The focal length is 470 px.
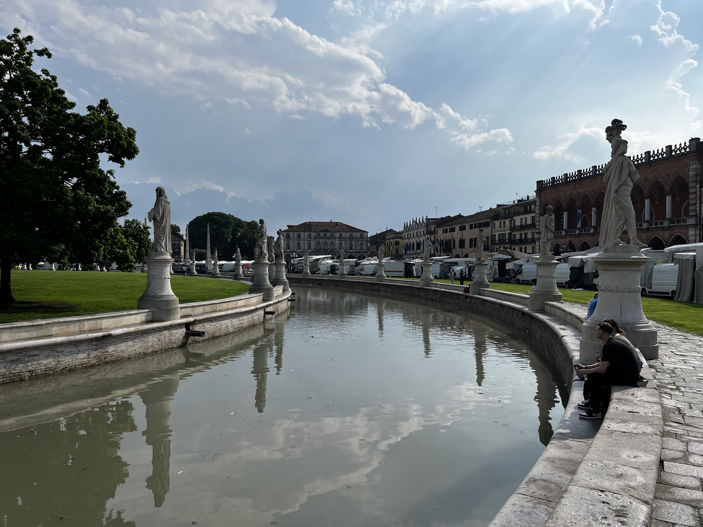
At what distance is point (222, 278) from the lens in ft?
149

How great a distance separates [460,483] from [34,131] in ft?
46.9

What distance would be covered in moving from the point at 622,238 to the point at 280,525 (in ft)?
141

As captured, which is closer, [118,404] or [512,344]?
[118,404]

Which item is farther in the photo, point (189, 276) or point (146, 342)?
point (189, 276)

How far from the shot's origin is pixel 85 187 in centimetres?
1335

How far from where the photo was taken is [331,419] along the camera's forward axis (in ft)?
24.4

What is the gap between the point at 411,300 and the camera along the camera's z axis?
32.1 meters

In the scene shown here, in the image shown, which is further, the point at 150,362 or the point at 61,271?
the point at 61,271

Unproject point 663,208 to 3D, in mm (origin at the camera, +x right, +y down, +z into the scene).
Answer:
(28575, -5014, 42656)

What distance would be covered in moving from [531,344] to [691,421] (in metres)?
9.67

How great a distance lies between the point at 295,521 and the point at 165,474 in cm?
195

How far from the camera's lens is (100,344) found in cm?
1080

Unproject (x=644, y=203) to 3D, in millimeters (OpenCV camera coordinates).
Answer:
(27396, -5602, 43469)

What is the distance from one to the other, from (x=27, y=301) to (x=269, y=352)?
8.05 m

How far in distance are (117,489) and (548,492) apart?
4563 millimetres

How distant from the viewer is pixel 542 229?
16.0 m

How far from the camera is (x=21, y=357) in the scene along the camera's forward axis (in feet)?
30.0

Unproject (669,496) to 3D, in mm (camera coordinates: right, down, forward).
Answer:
(2252, 1654, 3297)

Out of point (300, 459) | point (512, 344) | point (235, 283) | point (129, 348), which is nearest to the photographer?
point (300, 459)

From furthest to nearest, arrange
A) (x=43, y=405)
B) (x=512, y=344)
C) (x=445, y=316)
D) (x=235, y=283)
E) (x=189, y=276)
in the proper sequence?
(x=189, y=276), (x=235, y=283), (x=445, y=316), (x=512, y=344), (x=43, y=405)

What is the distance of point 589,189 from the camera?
4978cm

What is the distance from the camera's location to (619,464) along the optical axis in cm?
346
